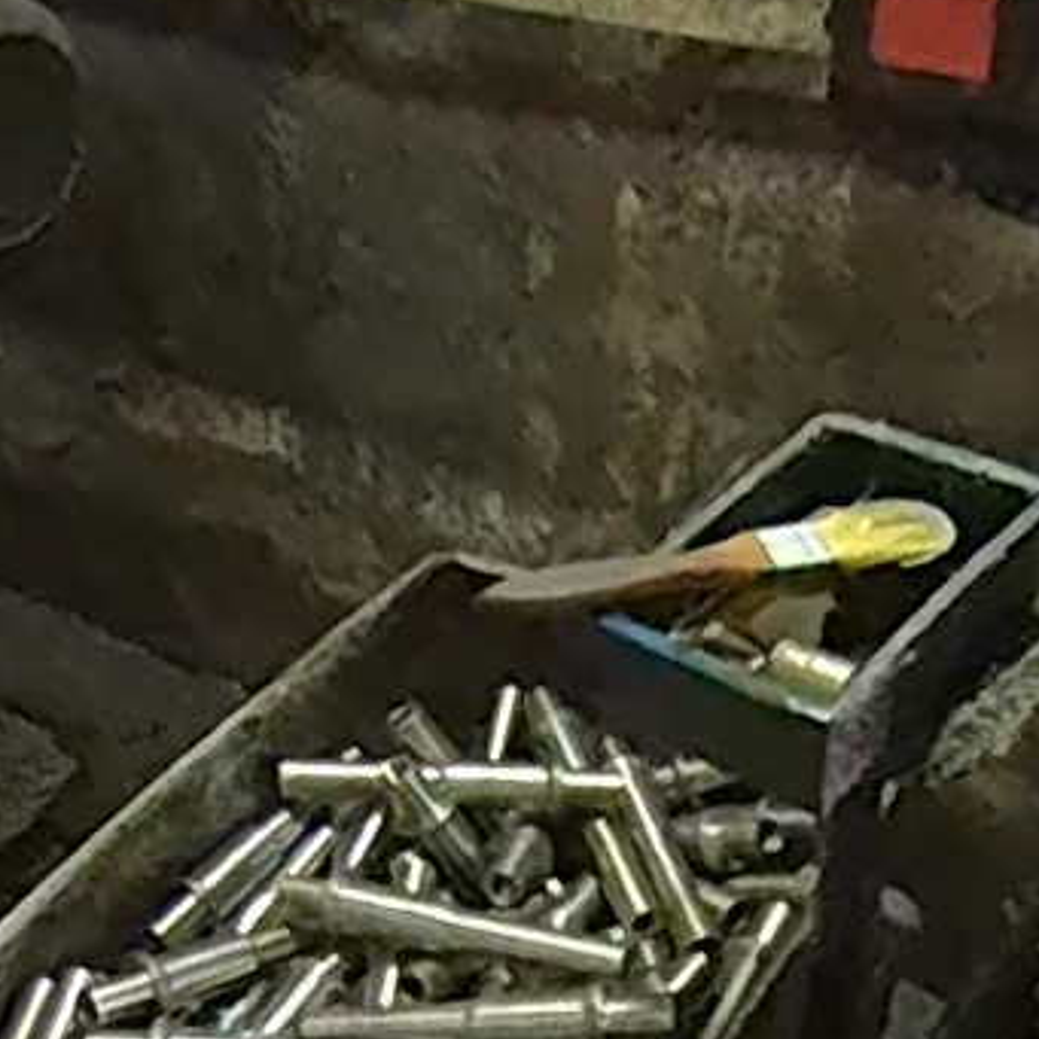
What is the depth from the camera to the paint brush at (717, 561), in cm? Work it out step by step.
Opposite edges: (482, 595), (956, 525)
Real span across the view ≈ 16.0 cm
Span in pixels = sqrt((956 - 482)^2 + (595 - 525)^2) = 479 px
Focal length ≈ 1760 px
Depth = focal length * real span / span in pixels = 1760 * 16.0 / 479 = 58.8 cm
